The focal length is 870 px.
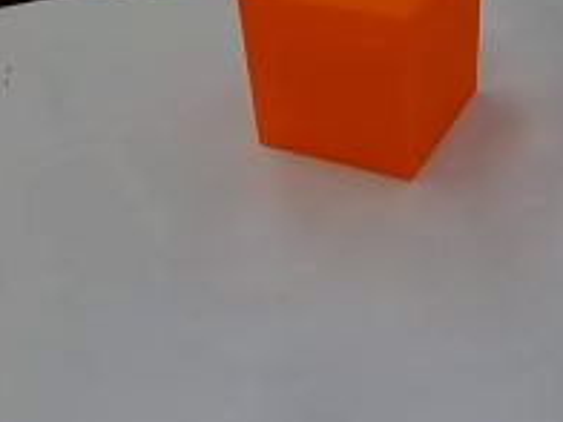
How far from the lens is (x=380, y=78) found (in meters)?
0.22

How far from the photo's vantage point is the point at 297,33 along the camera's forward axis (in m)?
0.22

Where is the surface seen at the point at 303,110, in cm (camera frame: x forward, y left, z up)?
(24.1, -0.6, 2.8)

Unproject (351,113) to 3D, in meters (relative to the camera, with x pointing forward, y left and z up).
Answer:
(0.233, -0.019, 0.026)

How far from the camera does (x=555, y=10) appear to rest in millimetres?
293

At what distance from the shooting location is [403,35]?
210 mm

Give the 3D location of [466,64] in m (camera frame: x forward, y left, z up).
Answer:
(0.249, -0.053, 0.042)

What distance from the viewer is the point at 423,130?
0.23m

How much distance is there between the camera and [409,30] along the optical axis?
0.21 meters

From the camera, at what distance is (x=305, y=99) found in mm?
238

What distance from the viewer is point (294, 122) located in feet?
0.80

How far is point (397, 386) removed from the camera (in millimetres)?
186

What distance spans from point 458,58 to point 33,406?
14.2 centimetres
